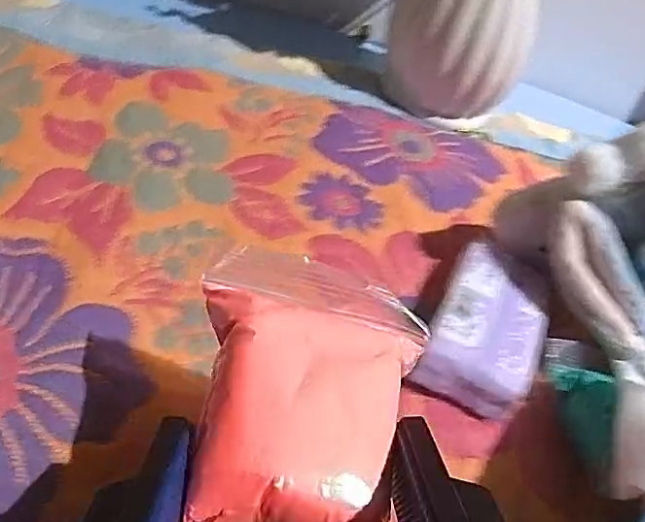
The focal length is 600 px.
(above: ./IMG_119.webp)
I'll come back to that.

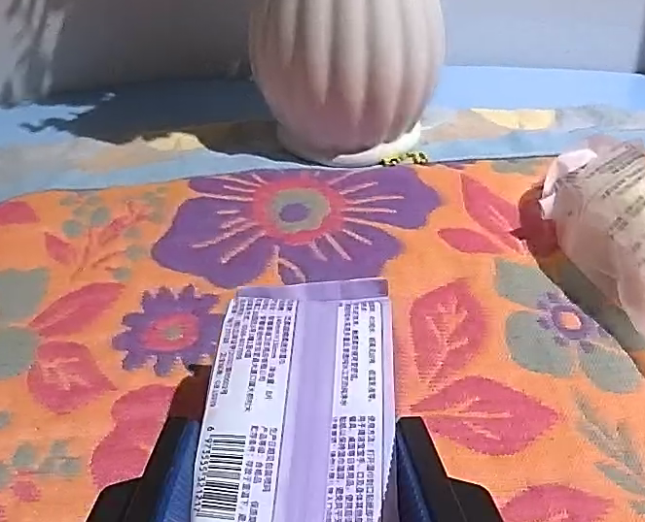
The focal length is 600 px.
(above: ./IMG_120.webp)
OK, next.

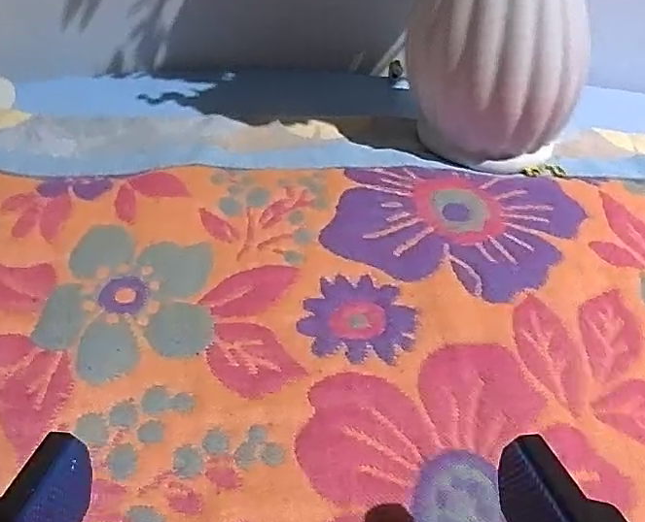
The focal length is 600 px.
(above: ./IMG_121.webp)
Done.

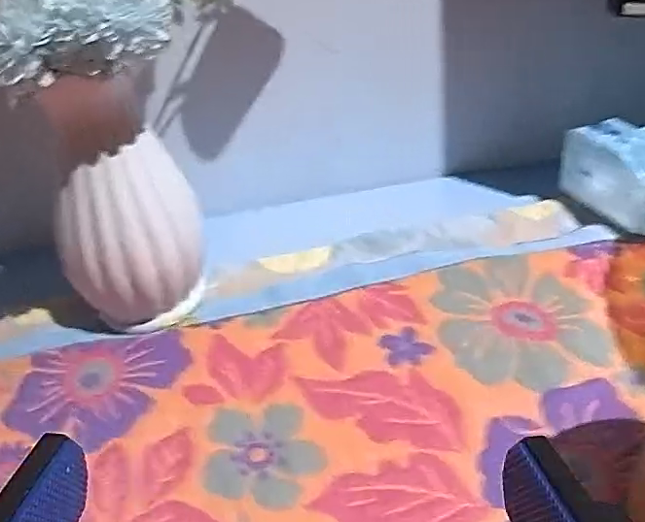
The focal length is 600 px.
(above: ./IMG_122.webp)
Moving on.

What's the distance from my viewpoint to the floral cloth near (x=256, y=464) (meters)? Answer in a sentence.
Seen from the camera, the floral cloth near (x=256, y=464) lies at a depth of 0.27 m.
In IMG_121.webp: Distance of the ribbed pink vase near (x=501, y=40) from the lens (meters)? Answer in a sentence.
The ribbed pink vase near (x=501, y=40) lies at roughly 0.24 m from the camera.
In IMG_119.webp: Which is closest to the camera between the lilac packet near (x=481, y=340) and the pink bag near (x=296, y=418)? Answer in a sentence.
Of the pink bag near (x=296, y=418) and the lilac packet near (x=481, y=340), the one nearer the lens is the pink bag.
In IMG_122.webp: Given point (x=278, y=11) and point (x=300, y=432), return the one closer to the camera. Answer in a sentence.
Depth-wise, of point (x=278, y=11) and point (x=300, y=432), the nearer is point (x=300, y=432).
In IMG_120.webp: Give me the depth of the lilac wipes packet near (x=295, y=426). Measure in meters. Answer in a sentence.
The lilac wipes packet near (x=295, y=426) has a depth from the camera of 0.12 m.
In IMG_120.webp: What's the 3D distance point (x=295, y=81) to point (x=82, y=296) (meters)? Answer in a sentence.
From point (x=295, y=81) to point (x=82, y=296) it is 0.13 m.
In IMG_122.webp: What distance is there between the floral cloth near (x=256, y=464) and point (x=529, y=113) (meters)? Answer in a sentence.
A straight line from the floral cloth near (x=256, y=464) to point (x=529, y=113) would be 0.38 m long.
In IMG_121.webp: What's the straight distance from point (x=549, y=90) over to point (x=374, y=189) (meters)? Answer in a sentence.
A straight line from point (x=549, y=90) to point (x=374, y=189) would be 0.09 m long.
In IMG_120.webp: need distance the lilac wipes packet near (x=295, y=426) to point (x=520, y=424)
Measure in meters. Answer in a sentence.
A straight line from the lilac wipes packet near (x=295, y=426) to point (x=520, y=424) would be 0.08 m long.
